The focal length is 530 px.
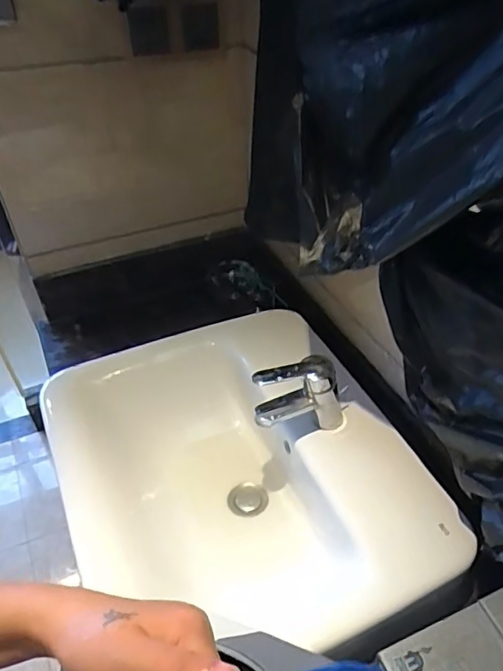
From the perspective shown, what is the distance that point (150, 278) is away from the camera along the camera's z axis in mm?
1126

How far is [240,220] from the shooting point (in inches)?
45.31

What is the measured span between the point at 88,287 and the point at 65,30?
433mm

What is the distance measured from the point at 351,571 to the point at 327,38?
23.37 inches

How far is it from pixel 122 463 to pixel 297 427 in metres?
0.28

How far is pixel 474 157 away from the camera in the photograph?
0.42 meters

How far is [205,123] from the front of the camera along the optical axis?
48.21 inches

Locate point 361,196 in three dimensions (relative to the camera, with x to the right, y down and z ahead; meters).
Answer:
(0.121, -0.149, 0.590)

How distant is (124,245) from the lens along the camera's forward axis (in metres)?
1.10

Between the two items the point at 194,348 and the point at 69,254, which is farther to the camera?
the point at 69,254

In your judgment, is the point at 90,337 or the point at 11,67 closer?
the point at 11,67

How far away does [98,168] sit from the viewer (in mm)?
1143

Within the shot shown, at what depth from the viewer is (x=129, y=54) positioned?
902 millimetres

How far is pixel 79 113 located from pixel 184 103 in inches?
9.01

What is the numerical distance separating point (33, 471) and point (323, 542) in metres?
1.32

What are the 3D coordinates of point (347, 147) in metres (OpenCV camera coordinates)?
(0.103, -0.196, 0.580)

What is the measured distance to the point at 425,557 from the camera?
1.973 ft

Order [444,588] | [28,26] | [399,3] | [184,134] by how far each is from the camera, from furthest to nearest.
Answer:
1. [184,134]
2. [28,26]
3. [444,588]
4. [399,3]

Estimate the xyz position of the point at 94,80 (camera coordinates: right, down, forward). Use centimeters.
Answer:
(-26.0, -42.3, 97.3)

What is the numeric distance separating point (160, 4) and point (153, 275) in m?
0.47

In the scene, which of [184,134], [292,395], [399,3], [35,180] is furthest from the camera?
[184,134]

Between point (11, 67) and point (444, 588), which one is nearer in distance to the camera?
point (444, 588)

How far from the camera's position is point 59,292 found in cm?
106.1
